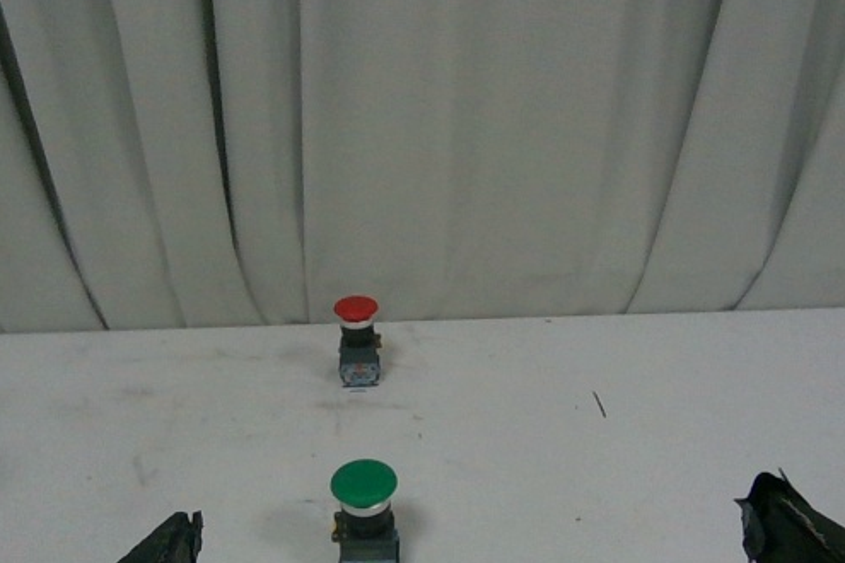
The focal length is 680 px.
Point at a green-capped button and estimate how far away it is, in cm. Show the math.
Location: (364, 483)
Endpoints: (332, 483), (396, 483)
Span in pixels = 396 - 332 = 64 px
Actual span: about 3.7 cm
Depth = focal length * actual span / span in pixels = 680 * 3.7 / 64 = 39.3 cm
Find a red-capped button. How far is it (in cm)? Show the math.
Location: (355, 307)
Endpoints: (335, 309), (378, 309)
Span in pixels = 378 - 335 = 43 px
Actual span: about 3.6 cm
Depth = focal length * actual span / span in pixels = 680 * 3.6 / 43 = 56.9 cm
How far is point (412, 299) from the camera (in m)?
0.697
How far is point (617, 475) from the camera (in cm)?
50.2
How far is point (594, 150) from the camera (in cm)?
60.0
